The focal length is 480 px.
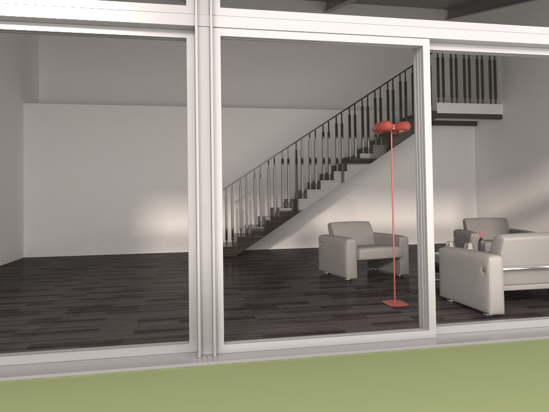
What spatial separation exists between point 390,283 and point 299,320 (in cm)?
210

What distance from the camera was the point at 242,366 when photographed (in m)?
2.99

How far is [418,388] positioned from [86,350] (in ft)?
6.86

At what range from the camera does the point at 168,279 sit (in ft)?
20.8

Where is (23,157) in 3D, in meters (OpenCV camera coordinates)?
(-4.87, -0.58, 9.24)

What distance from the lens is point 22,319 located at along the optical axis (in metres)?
4.28

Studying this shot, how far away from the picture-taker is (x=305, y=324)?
13.0ft

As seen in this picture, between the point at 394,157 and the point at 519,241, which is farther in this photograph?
the point at 394,157

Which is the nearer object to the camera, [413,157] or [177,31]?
[177,31]

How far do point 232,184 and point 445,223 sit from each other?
16.9ft

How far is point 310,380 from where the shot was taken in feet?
9.00

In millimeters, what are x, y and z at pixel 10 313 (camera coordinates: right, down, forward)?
(-2511, 1197, 4517)

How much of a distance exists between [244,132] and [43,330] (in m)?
6.69

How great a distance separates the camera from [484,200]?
10.7 m

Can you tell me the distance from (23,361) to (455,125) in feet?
33.1

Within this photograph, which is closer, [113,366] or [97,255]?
[113,366]

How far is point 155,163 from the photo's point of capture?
382 inches

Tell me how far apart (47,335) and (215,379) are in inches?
68.4

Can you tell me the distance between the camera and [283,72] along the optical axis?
37.0 ft

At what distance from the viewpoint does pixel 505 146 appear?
997 cm

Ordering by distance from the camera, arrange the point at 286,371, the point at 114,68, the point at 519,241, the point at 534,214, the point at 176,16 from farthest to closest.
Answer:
1. the point at 114,68
2. the point at 534,214
3. the point at 519,241
4. the point at 176,16
5. the point at 286,371

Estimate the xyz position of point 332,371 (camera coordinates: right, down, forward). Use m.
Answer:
(0.35, 1.11, 2.88)

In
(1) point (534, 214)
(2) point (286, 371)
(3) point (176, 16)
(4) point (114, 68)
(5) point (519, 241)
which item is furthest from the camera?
(4) point (114, 68)
